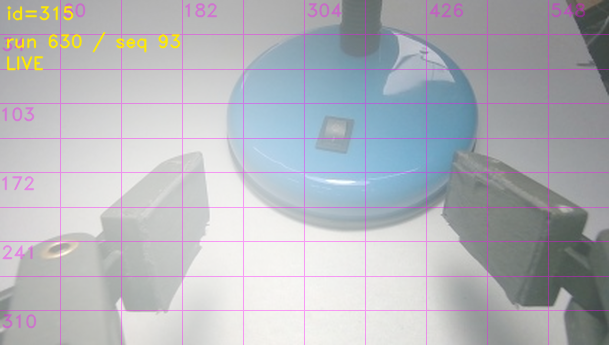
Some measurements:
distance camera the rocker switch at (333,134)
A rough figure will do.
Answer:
15 cm
